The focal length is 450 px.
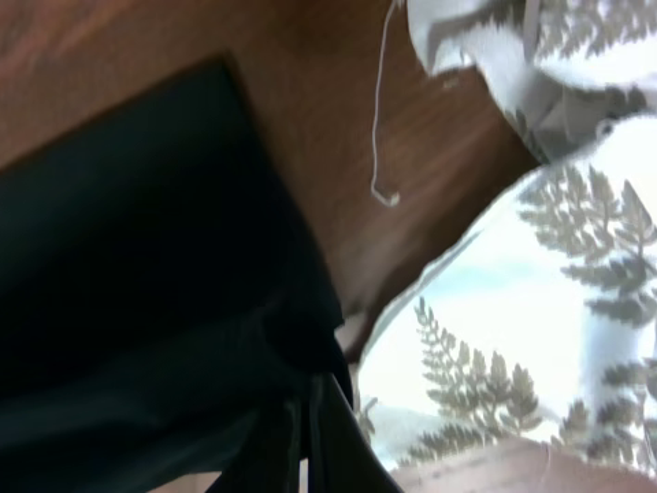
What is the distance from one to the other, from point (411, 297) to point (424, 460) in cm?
8.0

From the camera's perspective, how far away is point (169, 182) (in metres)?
0.194

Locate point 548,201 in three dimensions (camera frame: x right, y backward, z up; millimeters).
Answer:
(78, -162, 16)

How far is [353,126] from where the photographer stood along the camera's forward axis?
0.611 feet

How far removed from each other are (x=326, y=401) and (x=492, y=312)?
120 mm

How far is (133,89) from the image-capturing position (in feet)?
0.613

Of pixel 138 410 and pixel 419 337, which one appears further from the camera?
pixel 138 410

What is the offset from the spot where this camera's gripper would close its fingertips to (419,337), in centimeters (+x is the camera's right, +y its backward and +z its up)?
(4.2, -9.0, -0.3)

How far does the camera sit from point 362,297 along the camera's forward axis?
20.1 cm

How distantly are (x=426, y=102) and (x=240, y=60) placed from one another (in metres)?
0.079

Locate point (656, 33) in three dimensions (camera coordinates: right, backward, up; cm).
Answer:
(8.5, -11.9, 5.5)

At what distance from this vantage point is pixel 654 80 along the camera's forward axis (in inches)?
5.19

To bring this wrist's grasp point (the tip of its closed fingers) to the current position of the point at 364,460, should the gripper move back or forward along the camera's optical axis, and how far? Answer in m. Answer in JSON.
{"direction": "back", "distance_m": 0.034}

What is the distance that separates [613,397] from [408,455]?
0.088 m

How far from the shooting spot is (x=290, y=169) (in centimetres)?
19.1

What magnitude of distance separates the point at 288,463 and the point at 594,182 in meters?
0.132

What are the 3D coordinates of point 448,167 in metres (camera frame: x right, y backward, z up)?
(0.050, -0.188, 0.033)

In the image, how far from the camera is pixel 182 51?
18.3 cm

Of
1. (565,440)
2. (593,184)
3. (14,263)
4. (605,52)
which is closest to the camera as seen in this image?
(605,52)

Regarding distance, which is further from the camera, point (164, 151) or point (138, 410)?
point (138, 410)

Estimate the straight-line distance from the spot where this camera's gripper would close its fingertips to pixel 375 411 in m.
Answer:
0.112

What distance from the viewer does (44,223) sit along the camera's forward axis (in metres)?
0.201

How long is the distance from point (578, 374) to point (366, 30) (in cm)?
15.7

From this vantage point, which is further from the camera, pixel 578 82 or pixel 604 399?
pixel 604 399

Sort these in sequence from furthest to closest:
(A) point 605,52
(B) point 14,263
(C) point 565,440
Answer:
(B) point 14,263 → (C) point 565,440 → (A) point 605,52

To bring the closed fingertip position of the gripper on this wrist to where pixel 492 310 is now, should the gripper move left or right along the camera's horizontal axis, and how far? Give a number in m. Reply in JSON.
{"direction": "right", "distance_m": 0.070}

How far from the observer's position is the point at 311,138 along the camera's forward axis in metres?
0.188
